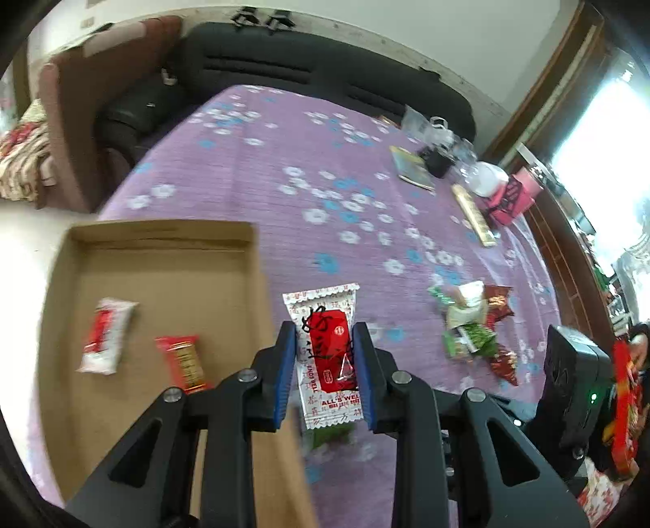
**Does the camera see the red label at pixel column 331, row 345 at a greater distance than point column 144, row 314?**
Nope

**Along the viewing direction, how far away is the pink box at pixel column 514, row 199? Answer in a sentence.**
Measured from the camera, the pink box at pixel column 514, row 199 is 0.398 m away.

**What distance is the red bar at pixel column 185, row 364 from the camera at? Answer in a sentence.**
The distance between the camera and the red bar at pixel column 185, row 364 comes out to 0.153 m.

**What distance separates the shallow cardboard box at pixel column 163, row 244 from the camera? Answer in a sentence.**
The image puts the shallow cardboard box at pixel column 163, row 244 at a depth of 0.199 m.

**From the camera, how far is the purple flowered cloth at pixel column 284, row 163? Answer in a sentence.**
The range from the camera to the purple flowered cloth at pixel column 284, row 163 is 0.338 m.

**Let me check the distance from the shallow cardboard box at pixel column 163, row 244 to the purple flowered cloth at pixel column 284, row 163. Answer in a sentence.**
The segment joining the shallow cardboard box at pixel column 163, row 244 and the purple flowered cloth at pixel column 284, row 163 has a length of 0.212 m.

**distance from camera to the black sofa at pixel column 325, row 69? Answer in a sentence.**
The black sofa at pixel column 325, row 69 appears at a camera distance of 0.993 m.

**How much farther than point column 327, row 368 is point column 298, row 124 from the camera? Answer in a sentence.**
Along the depth axis, point column 298, row 124 lies beyond point column 327, row 368 by 0.305 m.

